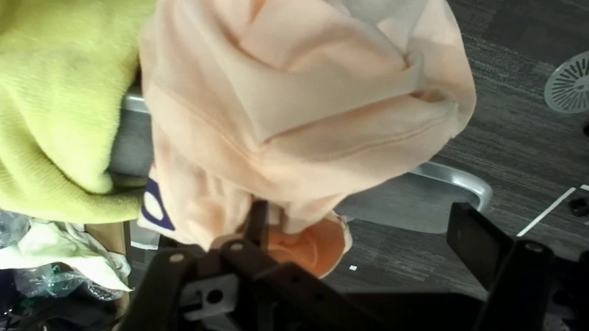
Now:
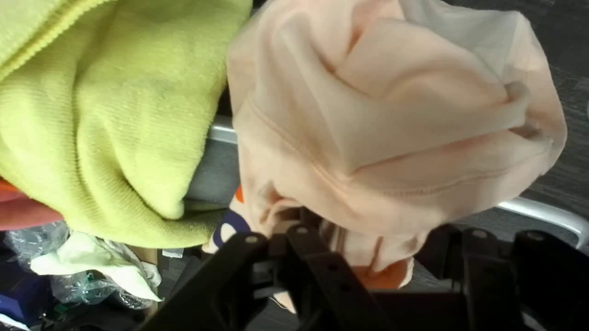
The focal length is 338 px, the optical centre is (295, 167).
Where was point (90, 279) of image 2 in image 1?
[56, 272]
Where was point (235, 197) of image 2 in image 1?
[152, 166]
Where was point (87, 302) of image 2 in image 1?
[54, 295]
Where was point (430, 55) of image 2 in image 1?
[325, 22]
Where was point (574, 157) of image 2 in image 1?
[531, 139]
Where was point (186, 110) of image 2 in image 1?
[97, 80]
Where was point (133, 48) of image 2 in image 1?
[47, 19]
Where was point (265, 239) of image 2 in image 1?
on the gripper
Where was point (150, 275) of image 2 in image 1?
[118, 265]
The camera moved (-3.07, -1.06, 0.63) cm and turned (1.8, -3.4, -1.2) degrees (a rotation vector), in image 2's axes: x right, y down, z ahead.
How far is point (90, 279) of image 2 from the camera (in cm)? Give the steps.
Same point in image 1: (56, 272)
Lens distortion: small
Corrected for the turn = (56, 272) rotated by (-1.8, 3.4, 1.2) degrees = (81, 275)
Shift in x = 81 - 90 = -9 px, too small to triangulate
Estimated depth ≈ 92.1 cm
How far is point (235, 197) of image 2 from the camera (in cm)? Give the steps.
Same point in image 1: (152, 166)
Lens distortion: small
Corrected for the turn = (152, 166) rotated by (-1.8, 3.4, 1.2) degrees = (175, 174)
Shift in x = 175 - 235 = -60 px
Pixels from centre = 175 - 295 = -120 px
Depth = (focal length · move right - pixels from centre · move ahead) / shift = (338 · (-3.07) - (-120) · 0.63) / (-60) = (-1037.66 - (-75.6)) / (-60) = -962.06 / (-60) = 16.0 cm
